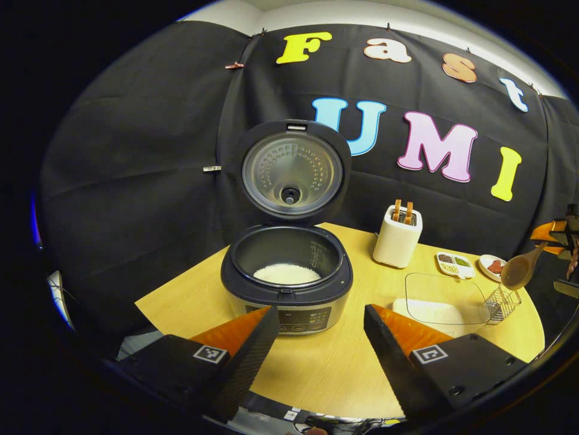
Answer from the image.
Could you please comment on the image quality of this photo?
The photo is fairly well lit and clear, with strong fisheye distortion and dark corners.

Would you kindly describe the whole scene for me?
A light wooden table holds a rice cooker with its lid up and white rice inside, along with a white toaster holding two slices of bread, some small dishes and a wire basket. Behind the table hangs a black cloth decorated with colourful letters reading "Fast UMI". Two dark gripper fingers with orange inner parts and square markers reach in from the bottom of the view.

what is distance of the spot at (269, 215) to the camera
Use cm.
43.0 centimeters or so.

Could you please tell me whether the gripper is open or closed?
It is open.

